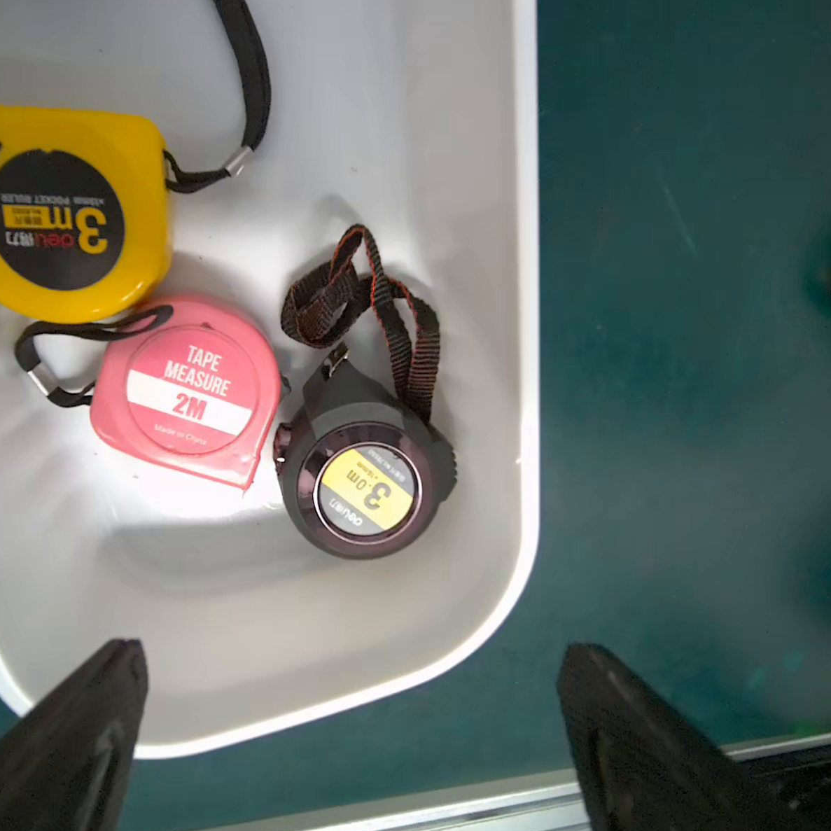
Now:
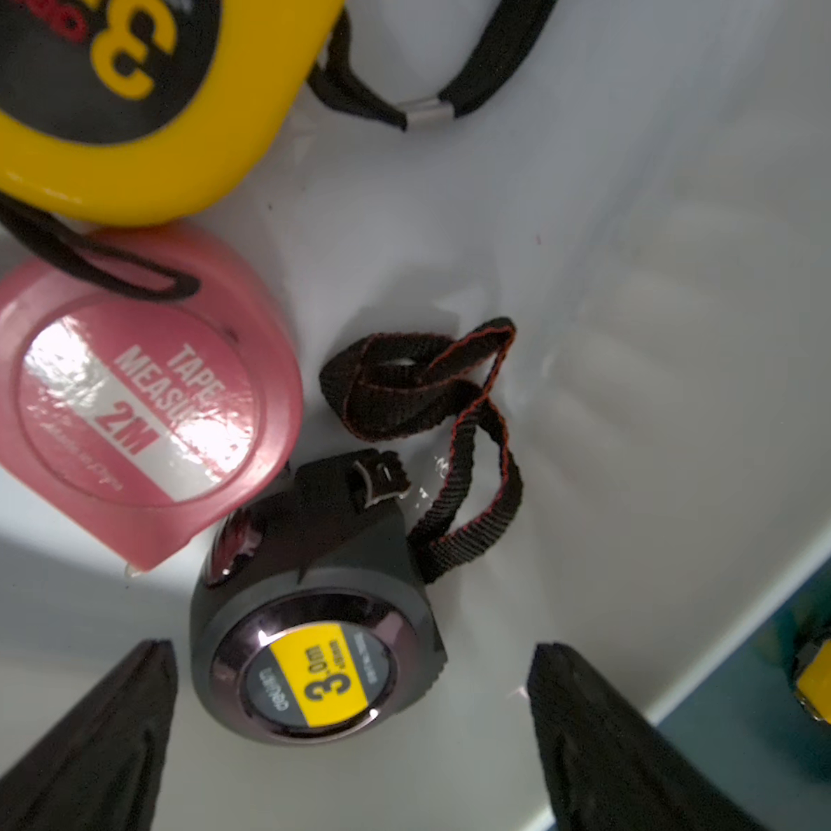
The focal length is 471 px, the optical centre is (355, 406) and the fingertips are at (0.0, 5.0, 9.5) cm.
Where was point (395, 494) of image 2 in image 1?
[342, 358]
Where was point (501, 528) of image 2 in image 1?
[436, 345]
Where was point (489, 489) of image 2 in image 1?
[413, 327]
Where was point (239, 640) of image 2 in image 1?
[303, 489]
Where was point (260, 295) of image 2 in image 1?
[213, 301]
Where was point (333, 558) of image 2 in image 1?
[319, 411]
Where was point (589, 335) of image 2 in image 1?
[423, 196]
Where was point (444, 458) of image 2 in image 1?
[381, 328]
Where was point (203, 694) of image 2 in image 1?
[314, 540]
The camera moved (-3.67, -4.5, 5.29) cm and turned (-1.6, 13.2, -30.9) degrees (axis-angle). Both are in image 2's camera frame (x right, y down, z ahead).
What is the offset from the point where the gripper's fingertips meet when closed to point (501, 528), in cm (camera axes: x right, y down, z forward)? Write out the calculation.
In image 1: (436, 345)
Lens distortion: small
With the camera's turn undone = (436, 345) rotated by (1.6, -13.2, 30.9) degrees = (355, 355)
Shift in y = 355 - 528 = -173 px
Pixels from centre = 355 - 406 = -51 px
Depth = (focal length * move down - pixels from centre * move ahead) / shift = (471 * (-4.5) - (-51) * 5.29) / (-173) = (-2119.5 - (-269.79)) / (-173) = -1849.71 / (-173) = 10.7 cm
Right of the camera: about 3.3 cm
Down from the camera: about 2.6 cm
Offset = (right, down, depth) - fingertips = (3.3, 2.6, 10.7) - (0.0, 5.0, 9.5) = (3.3, -2.4, 1.2) cm
Between the fingers? no
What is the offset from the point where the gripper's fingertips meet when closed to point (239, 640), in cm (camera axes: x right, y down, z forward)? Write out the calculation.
In image 1: (303, 489)
Lens distortion: small
With the camera's turn undone = (303, 489) rotated by (1.6, -13.2, 30.9) degrees = (159, 410)
Shift in y = 410 - 640 = -230 px
Pixels from centre = 410 - 406 = 4 px
Depth = (focal length * move down - pixels from centre * move ahead) / shift = (471 * (-4.5) - 4 * 5.29) / (-230) = (-2119.5 - 21.16) / (-230) = -2140.66 / (-230) = 9.3 cm
Right of the camera: about -2.3 cm
Down from the camera: about 4.3 cm
Offset = (right, down, depth) - fingertips = (-2.3, 4.3, 9.3) - (0.0, 5.0, 9.5) = (-2.3, -0.7, -0.2) cm
Between the fingers? maybe
